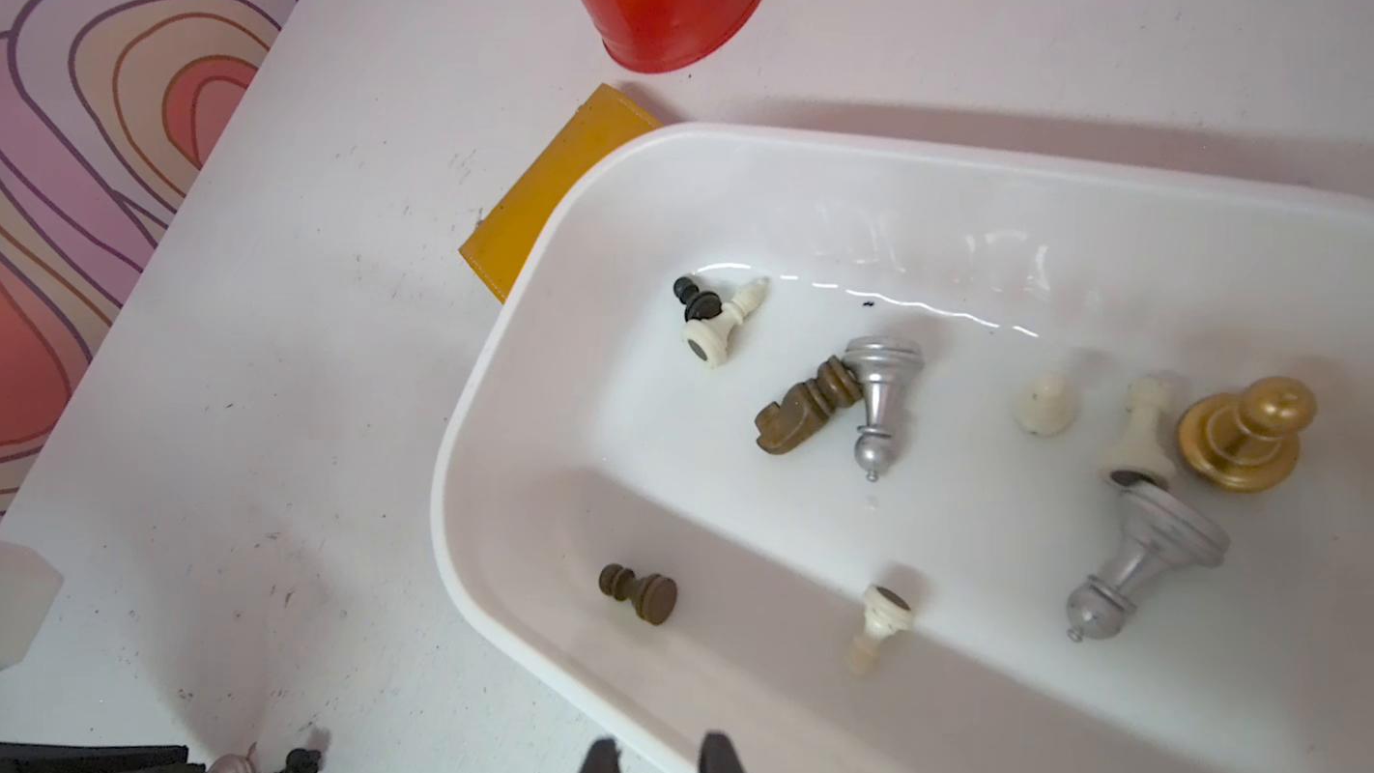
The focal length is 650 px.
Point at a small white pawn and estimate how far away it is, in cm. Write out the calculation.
Position in the image: (1135, 459)
Edges: (1137, 481), (1143, 377)
Size in the image = √((1143 − 1137)² + (481 − 377)²) = 104 px
Actual size ≈ 2.9 cm
Distance = focal length × actual size / size in the image = 650 × 2.9 / 104 = 18.1 cm
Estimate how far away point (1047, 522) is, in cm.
19.5
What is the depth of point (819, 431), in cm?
23.2
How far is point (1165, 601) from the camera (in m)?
0.177
